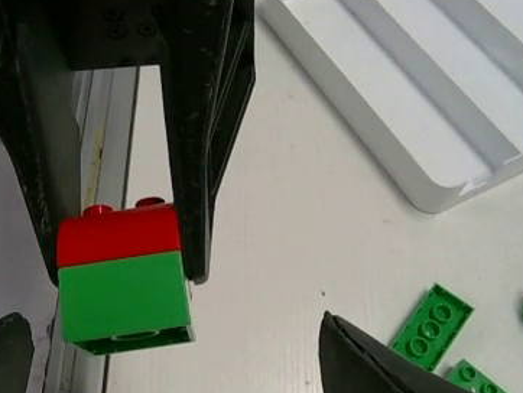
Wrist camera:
Query: When the wrist drifts right in the image from above the green brick at column 119, row 304, is it going away from or toward the green lego at column 439, row 315?
Result: toward
Query: If you number the objects in this photo along a horizontal line so that the green lego at column 439, row 315 gets a smaller number than the green brick at column 119, row 304, do you start counting from the right or left?
Result: right
Query: Compared with the green brick at column 119, row 304, does the green lego at column 439, row 315 need the focus ring turned more toward minimum focus?
Result: no
Query: If the gripper traveled in a straight line from the camera to each object, which trip would be longer, the green lego at column 439, row 315 or the green brick at column 119, row 304?
Result: the green lego
